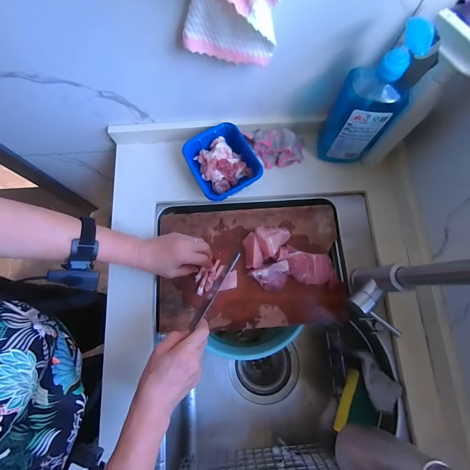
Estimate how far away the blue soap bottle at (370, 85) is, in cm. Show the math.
Opposite edges: (414, 17), (341, 162)
Physical size ≈ 28.3 cm
Apparent size = √((414 − 341)² + (162 − 17)²) = 162 px
Focal length ≈ 250 px
Distance from the camera = focal length × physical size / apparent size = 250 × 28.3 / 162 = 43.7 cm
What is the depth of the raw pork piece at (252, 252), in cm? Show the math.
Opposite edges: (250, 232), (256, 268)
Physical size ≈ 7.5 cm
Apparent size = √((256 − 250)² + (268 − 232)²) = 36 px
Distance from the camera = focal length × physical size / apparent size = 250 × 7.5 / 36 = 52.1 cm
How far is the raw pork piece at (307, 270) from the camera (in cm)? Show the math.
Opposite edges: (288, 265), (334, 271)
Physical size ≈ 9.2 cm
Apparent size = √((334 − 288)² + (271 − 265)²) = 46 px
Distance from the camera = focal length × physical size / apparent size = 250 × 9.2 / 46 = 50.0 cm
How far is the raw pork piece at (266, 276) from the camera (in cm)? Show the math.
Opposite edges: (249, 274), (287, 261)
Physical size ≈ 8.0 cm
Apparent size = √((287 − 249)² + (274 − 261)²) = 40 px
Distance from the camera = focal length × physical size / apparent size = 250 × 8.0 / 40 = 50.0 cm
